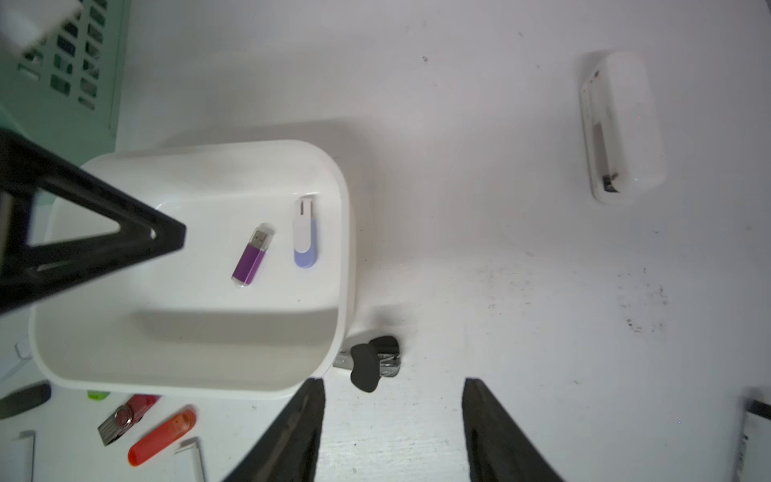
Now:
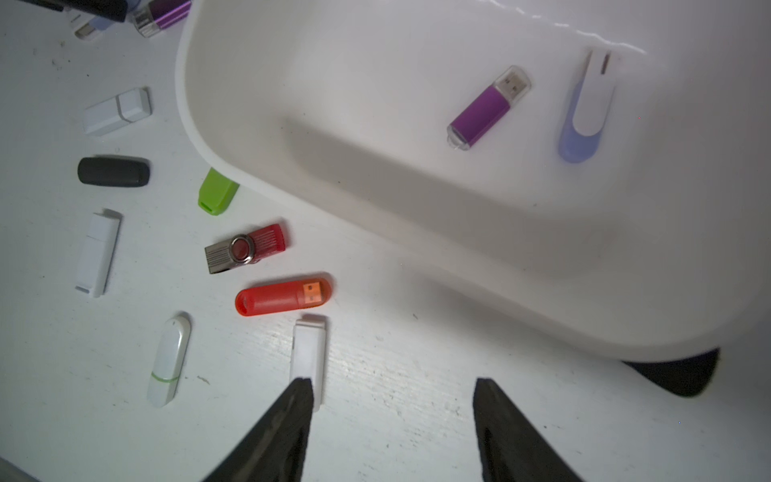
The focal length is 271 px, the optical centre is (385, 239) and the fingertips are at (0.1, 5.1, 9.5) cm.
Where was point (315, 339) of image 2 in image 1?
[191, 458]
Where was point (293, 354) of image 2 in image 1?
[177, 478]
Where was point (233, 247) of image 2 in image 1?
[118, 418]
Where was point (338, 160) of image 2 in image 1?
[176, 324]
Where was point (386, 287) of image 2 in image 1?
[229, 396]
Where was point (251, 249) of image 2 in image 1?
[130, 413]
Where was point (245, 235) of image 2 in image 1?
[124, 405]
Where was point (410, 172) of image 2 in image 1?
[221, 313]
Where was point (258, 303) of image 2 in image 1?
[145, 450]
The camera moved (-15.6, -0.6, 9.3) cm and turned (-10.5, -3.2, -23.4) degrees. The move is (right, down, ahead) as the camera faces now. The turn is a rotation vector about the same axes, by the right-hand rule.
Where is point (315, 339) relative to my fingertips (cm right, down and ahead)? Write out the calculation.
Match in image 1: (191, 458)
Lens distortion: small
Corrected for the turn = (191, 458) rotated by (10.5, 3.2, 23.4) degrees = (177, 304)
Parallax in x = 177 - 315 = -138 px
Pixels from centre = 177 - 385 = -208 px
Depth = (focal length * move right - pixels from centre * move ahead) / parallax = (271 * (-15.6) - (-208) * 9.3) / (-138) = (-4227.6 - (-1934.4)) / (-138) = -2293.2 / (-138) = 16.6 cm
Right of the camera ≈ -4.3 cm
Down from the camera ≈ 5.7 cm
From the fingertips = (right, down, depth) - fingertips = (-4.3, 5.7, 16.6) - (0.1, 5.1, 9.5) = (-4.4, 0.6, 7.1) cm
Between the fingers? no
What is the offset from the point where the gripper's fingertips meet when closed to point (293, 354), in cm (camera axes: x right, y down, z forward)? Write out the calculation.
Match in image 1: (177, 478)
Lens distortion: small
Corrected for the turn = (177, 478) rotated by (10.5, 3.2, 23.4) degrees = (162, 314)
Parallax in x = 162 - 293 = -131 px
Pixels from centre = 162 - 385 = -223 px
Depth = (focal length * move right - pixels from centre * move ahead) / parallax = (271 * (-15.6) - (-223) * 9.3) / (-131) = (-4227.6 - (-2073.9)) / (-131) = -2153.7 / (-131) = 16.4 cm
Right of the camera ≈ -5.6 cm
Down from the camera ≈ 6.5 cm
From the fingertips = (right, down, depth) - fingertips = (-5.6, 6.5, 16.4) - (0.1, 5.1, 9.5) = (-5.7, 1.4, 6.9) cm
Between the fingers? no
